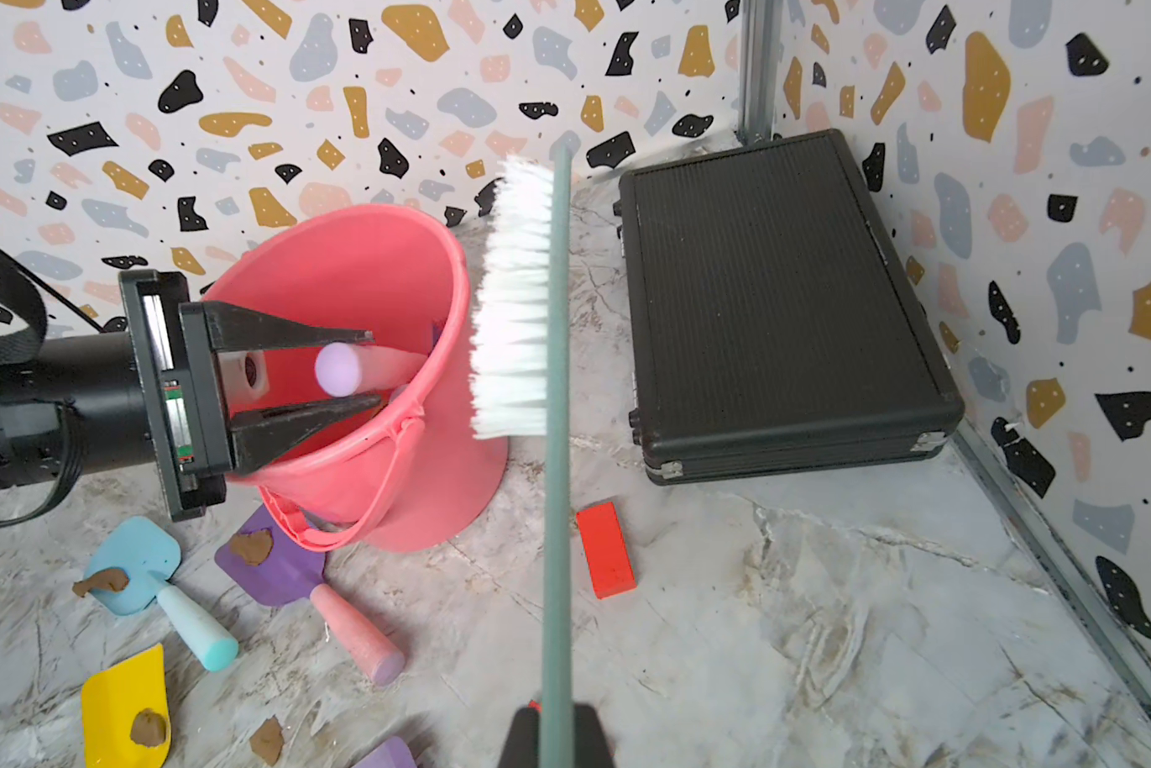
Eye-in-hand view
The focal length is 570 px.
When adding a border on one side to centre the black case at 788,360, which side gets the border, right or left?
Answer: right
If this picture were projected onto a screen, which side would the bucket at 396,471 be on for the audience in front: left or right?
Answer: left
